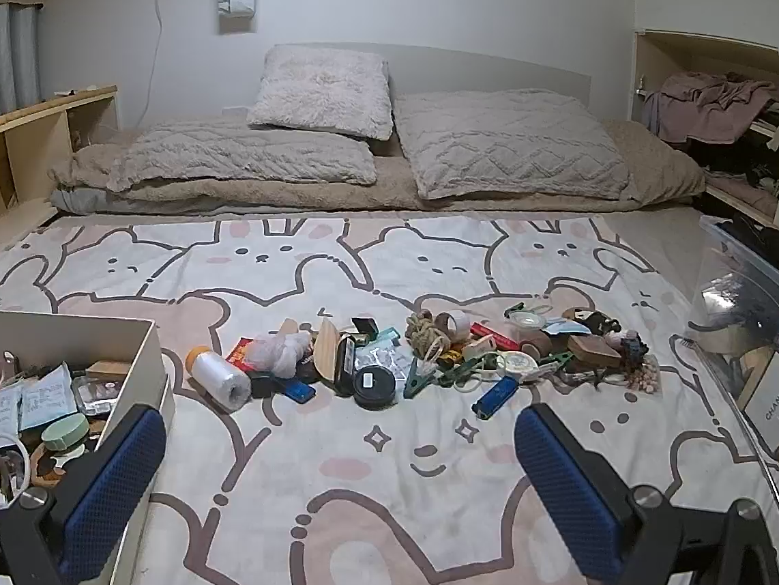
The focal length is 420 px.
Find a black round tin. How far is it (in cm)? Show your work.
Location: (373, 388)
Endpoints: (353, 387), (396, 387)
Apparent span = 396 - 353 = 43 px
True span ~ 4.7 cm
Distance from the camera = focal length * true span / apparent span = 420 * 4.7 / 43 = 45.9 cm
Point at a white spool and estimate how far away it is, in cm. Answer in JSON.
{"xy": [219, 377], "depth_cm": 43.8}
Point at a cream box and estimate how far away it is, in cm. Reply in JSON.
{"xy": [68, 329], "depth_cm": 39.0}
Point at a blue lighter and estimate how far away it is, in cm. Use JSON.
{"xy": [496, 397], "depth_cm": 43.9}
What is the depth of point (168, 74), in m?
1.183
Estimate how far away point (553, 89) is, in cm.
124.9
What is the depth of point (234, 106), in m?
1.260
